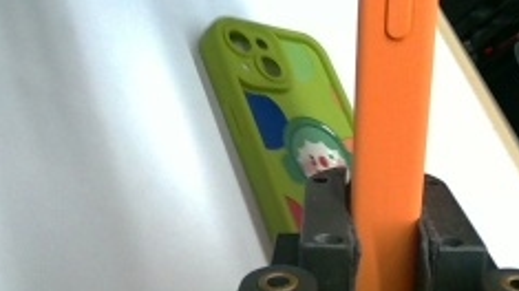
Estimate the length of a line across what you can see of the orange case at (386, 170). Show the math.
Real size ≈ 1.0 cm
Opposite edges: (352, 168), (423, 173)
Size in pixels = √((423 − 352)² + (173 − 168)²) = 71 px
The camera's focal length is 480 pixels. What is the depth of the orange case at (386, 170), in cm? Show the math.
Distance = focal length × real size ÷ size in pixels = 480 × 1.0 ÷ 71 = 6.8 cm
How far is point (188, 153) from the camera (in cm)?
18.8
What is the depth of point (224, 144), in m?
0.202
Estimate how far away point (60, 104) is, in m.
0.163
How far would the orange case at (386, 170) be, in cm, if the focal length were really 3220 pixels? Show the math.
Distance = focal length × real size ÷ size in pixels = 3220 × 1.0 ÷ 71 = 45.4 cm
